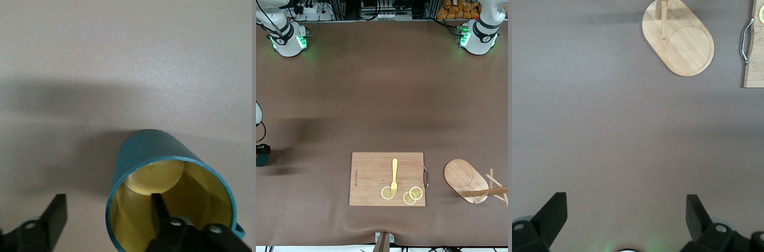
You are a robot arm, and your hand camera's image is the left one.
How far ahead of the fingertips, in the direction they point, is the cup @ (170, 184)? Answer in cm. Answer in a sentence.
The forward distance from the fingertips along the tool axis to the cup @ (170, 184) is 5.3cm.
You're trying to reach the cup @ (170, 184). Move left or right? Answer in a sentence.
Aligning the TCP with the cup @ (170, 184) requires a shift to the right.
